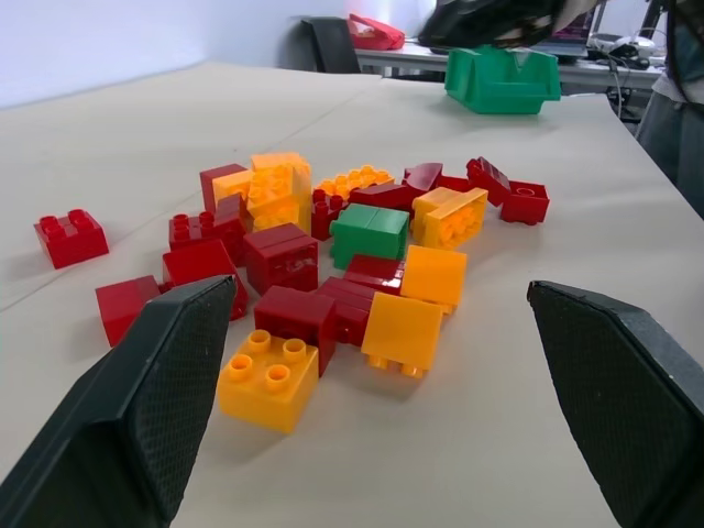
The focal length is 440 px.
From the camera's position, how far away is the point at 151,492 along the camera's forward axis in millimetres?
62

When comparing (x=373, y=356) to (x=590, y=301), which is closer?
(x=590, y=301)

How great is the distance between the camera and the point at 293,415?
0.164m

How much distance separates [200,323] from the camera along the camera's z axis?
81mm

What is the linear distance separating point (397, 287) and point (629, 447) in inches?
6.26

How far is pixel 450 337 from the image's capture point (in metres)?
0.215

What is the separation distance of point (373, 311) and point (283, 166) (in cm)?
13.5

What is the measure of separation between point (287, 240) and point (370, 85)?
65.5cm

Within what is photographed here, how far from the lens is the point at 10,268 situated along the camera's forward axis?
25.7 centimetres

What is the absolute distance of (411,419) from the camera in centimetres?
17.1

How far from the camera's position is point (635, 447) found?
66 millimetres

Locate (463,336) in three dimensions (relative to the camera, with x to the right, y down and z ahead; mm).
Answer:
(55, 35, 215)

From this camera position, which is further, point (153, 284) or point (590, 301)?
point (153, 284)

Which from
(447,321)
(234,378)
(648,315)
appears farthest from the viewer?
(447,321)

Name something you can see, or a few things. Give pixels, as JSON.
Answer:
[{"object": "dark chair", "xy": [330, 43]}, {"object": "cluttered desk", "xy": [407, 50]}]

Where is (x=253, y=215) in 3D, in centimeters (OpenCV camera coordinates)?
(-6.1, -3.1, 26.9)

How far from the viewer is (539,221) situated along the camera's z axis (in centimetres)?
31.8

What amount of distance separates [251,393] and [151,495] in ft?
0.333
